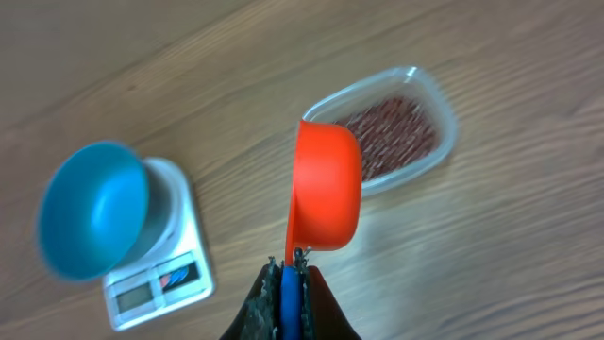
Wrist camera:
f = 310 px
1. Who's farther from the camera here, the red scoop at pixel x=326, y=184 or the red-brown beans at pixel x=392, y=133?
The red-brown beans.
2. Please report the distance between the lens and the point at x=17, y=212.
54.7 centimeters.
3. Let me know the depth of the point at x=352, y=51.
44.2 centimeters.
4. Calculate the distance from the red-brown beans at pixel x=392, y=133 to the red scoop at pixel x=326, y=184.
25.5 centimeters.
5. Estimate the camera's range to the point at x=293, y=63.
46.5 centimeters.
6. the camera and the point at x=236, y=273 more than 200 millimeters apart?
Yes.
